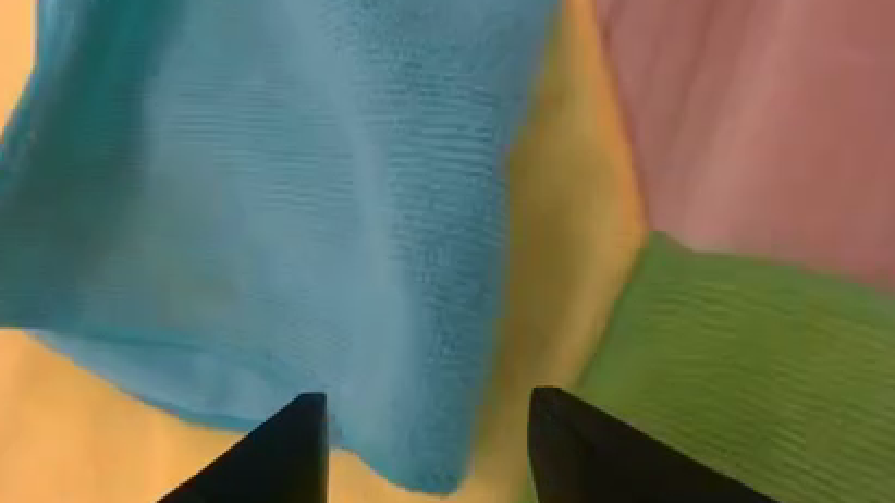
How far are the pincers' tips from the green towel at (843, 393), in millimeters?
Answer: Looks like 77 mm.
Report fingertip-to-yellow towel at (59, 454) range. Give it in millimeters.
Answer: 192 mm from the fingertips.
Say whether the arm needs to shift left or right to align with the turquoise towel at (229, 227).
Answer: Looks like left.
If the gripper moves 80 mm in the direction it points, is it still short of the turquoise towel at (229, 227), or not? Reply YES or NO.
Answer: YES
